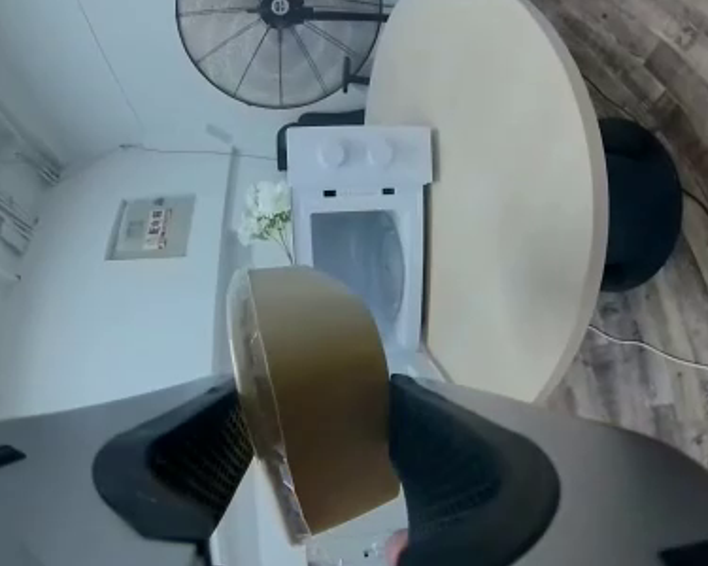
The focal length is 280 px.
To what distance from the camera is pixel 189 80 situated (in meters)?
1.257

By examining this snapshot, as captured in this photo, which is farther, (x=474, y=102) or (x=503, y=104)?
(x=474, y=102)

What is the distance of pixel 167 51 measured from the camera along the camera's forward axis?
1.056 meters

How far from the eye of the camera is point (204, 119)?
154.8 cm

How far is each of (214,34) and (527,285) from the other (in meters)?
1.224

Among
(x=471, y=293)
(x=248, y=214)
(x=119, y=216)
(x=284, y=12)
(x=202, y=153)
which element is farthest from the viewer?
(x=202, y=153)

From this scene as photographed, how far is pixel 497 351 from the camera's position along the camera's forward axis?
0.368m

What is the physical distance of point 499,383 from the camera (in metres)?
0.364

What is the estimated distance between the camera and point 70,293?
1.230m

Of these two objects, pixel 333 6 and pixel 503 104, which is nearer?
pixel 503 104

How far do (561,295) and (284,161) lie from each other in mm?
1720

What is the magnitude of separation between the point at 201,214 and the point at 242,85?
87.4 cm

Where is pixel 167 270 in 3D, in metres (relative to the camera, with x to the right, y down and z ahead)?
(-1.021, -0.042, 1.376)

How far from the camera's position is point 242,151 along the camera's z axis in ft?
5.772

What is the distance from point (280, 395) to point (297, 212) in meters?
0.420

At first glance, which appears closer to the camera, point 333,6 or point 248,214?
point 248,214

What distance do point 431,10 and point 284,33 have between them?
77.7cm

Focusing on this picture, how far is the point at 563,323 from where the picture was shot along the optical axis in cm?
25.2

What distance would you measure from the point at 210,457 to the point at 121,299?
1716mm

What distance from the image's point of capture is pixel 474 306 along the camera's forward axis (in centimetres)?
42.0

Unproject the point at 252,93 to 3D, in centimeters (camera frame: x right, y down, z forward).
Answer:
(-39.4, -74.1, 91.9)

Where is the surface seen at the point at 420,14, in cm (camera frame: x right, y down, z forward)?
(13.9, -49.4, 39.1)

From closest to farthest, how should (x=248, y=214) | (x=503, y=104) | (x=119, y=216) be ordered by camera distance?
(x=503, y=104) → (x=248, y=214) → (x=119, y=216)
